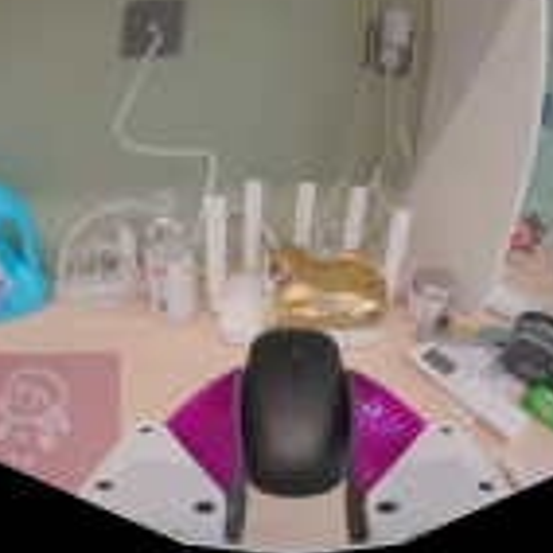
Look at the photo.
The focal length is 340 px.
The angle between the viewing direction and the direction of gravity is 57 degrees.
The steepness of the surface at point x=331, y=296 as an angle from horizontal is 60 degrees.
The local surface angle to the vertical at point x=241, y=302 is 87 degrees.
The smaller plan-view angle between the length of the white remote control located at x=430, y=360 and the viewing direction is 37 degrees.
